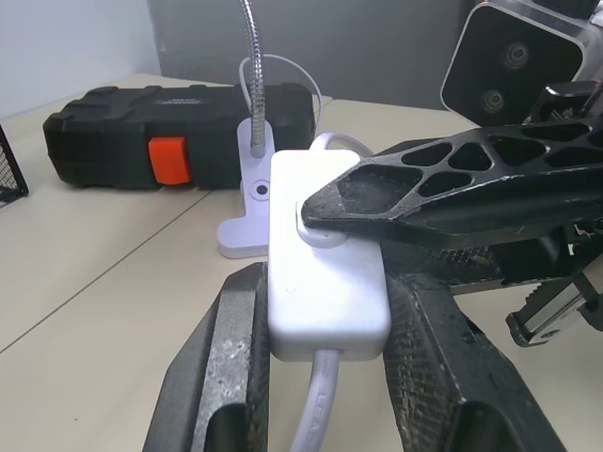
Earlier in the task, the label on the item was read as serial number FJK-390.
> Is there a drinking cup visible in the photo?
No, there is no drinking cup visible in the photo.
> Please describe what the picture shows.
The picture shows a white corded device held between dark gripper fingers while another black, lattice-like finger touches its front, with a black case bearing an orange latch and a flexible metal stem behind it.
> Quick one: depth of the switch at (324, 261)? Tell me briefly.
Maybe 85 mm.
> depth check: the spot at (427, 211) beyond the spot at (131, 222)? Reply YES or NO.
NO
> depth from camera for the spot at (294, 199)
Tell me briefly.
About 96 mm from the camera.
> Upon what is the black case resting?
The black case is resting on a pale, light-coloured tabletop.
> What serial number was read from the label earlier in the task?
The serial number read from the label was FJK-390.
